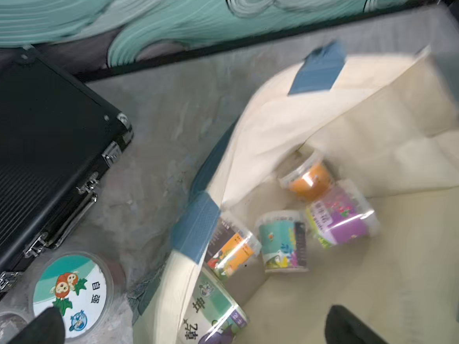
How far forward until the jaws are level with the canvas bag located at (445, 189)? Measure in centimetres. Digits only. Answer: 15.2
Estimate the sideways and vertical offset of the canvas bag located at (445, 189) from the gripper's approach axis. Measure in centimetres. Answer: right: 24.1 / down: 4.4
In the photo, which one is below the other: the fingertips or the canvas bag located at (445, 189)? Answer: the fingertips
